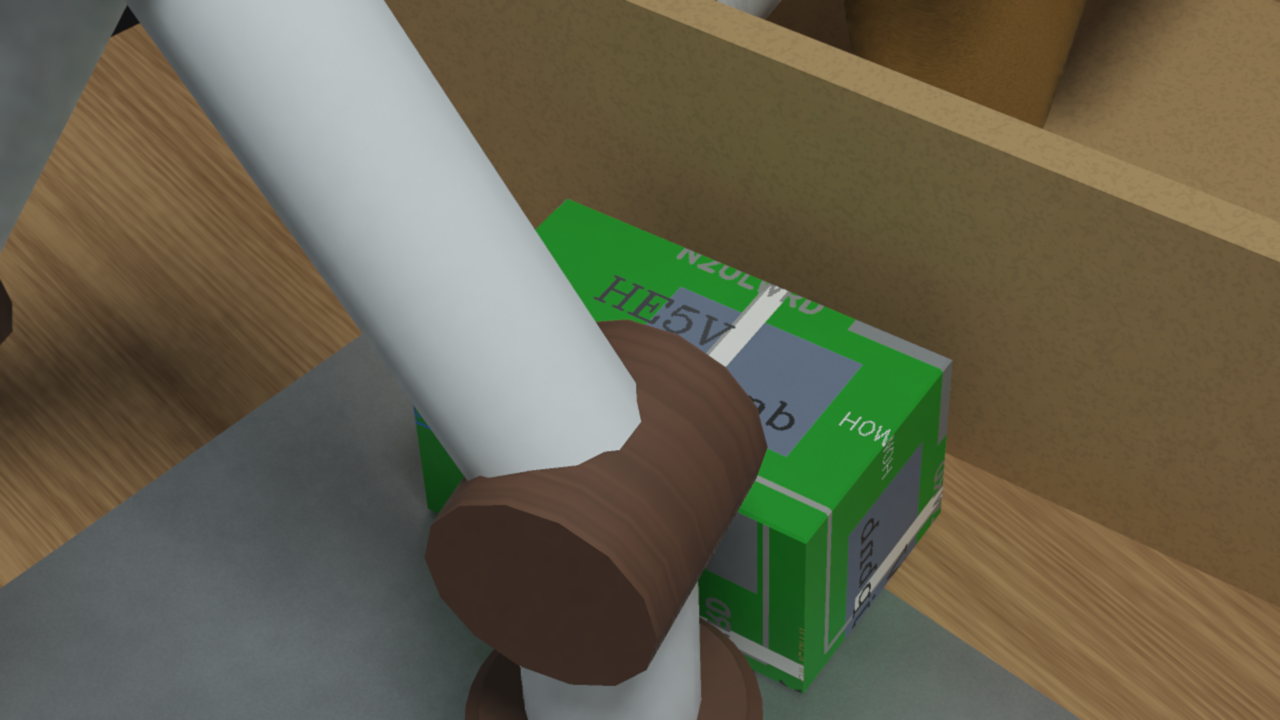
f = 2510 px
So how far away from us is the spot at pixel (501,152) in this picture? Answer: 30.5 inches
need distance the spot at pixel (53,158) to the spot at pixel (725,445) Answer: 14.2 inches
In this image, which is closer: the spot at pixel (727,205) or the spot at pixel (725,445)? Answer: the spot at pixel (725,445)
